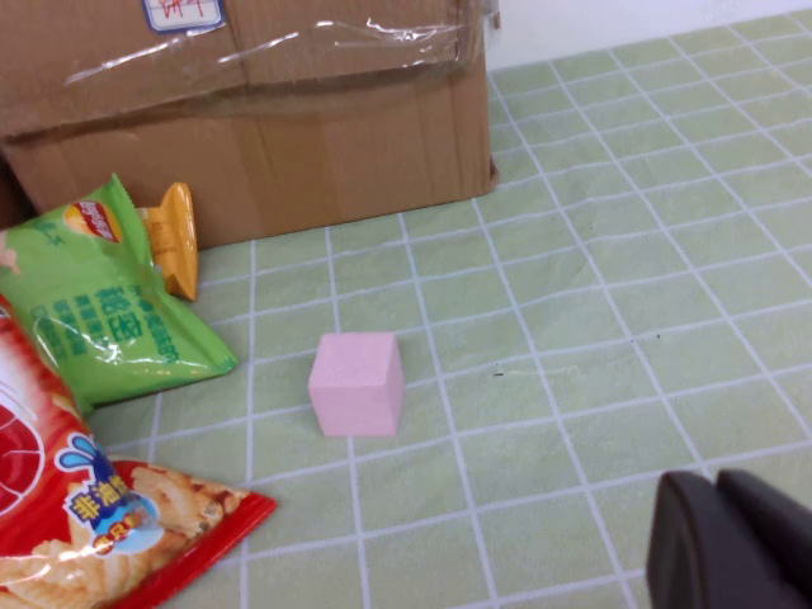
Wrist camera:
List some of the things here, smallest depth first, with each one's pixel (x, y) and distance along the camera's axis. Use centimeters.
1. red snack bag: [80, 529], 28.4 cm
2. pink cube: [355, 383], 34.9 cm
3. green chip bag: [81, 278], 38.9 cm
4. brown cardboard box: [72, 61], 40.8 cm
5. orange snack bag: [170, 227], 46.0 cm
6. brown cardboard box: [405, 144], 47.5 cm

